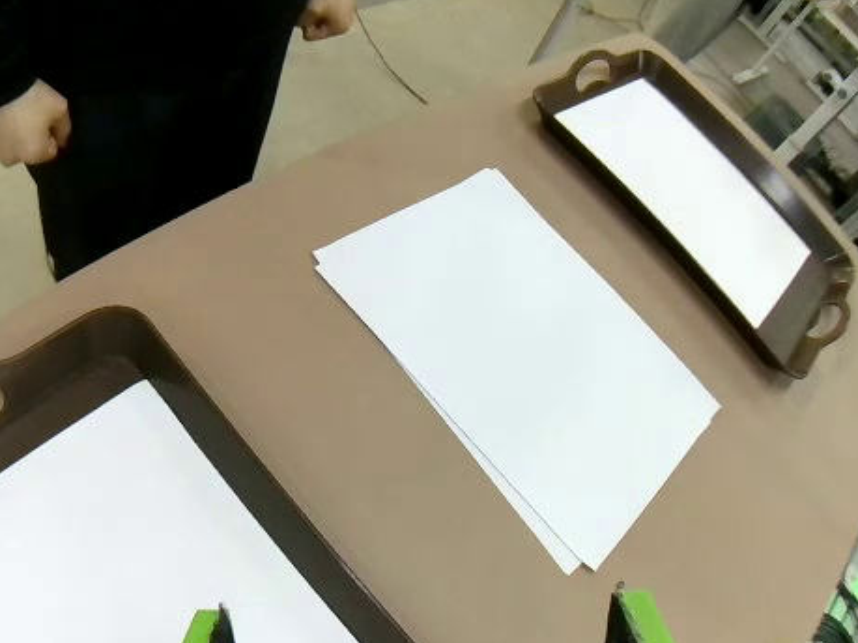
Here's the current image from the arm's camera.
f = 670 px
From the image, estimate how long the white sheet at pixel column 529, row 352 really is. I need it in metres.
0.300

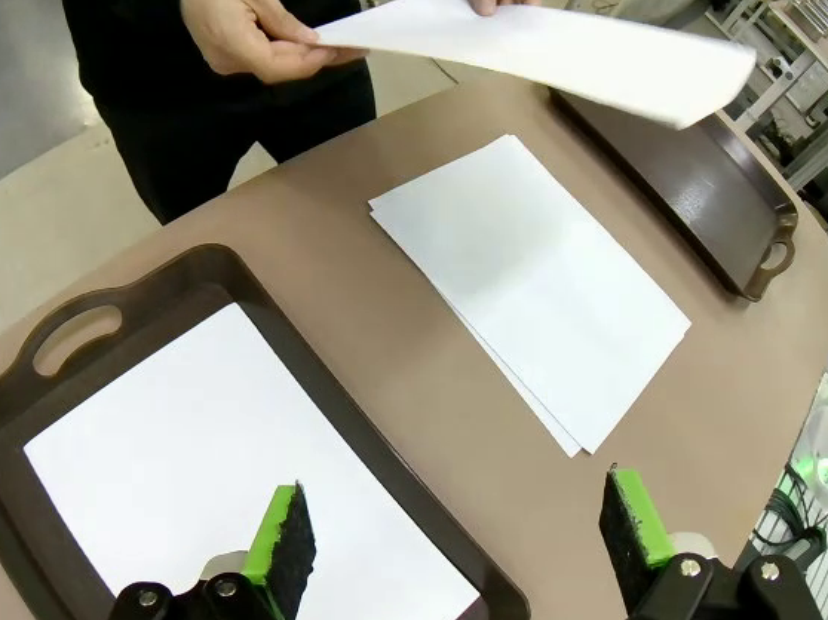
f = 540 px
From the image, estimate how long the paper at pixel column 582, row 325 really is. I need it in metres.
0.300

